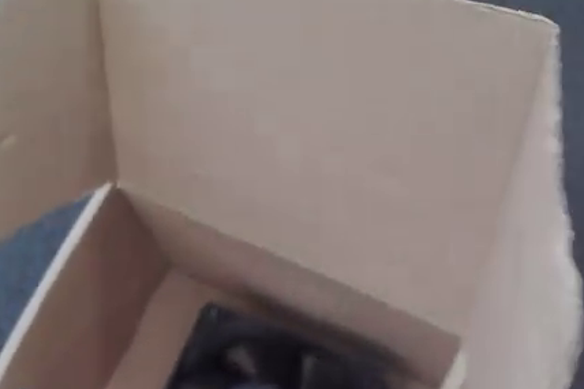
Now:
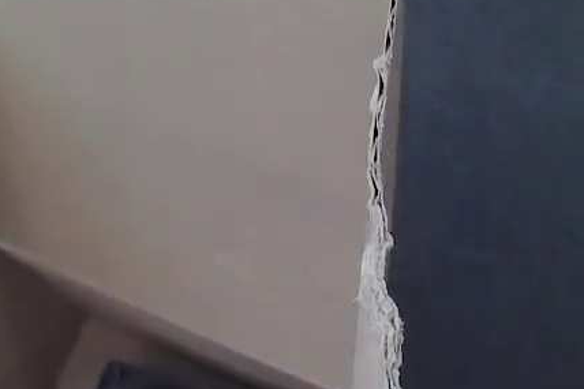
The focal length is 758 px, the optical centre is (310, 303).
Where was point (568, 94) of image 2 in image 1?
[582, 123]
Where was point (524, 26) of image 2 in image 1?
hidden
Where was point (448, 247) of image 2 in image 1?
hidden
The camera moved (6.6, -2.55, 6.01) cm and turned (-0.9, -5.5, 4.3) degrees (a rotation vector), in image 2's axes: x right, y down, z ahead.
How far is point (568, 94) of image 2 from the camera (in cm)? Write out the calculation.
Same point in image 1: (582, 123)
Lens distortion: too large to triangulate
Depth ≈ 32.1 cm
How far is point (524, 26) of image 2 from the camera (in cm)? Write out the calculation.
Same point in image 1: hidden, so can't triangulate
Depth ≈ 34.0 cm
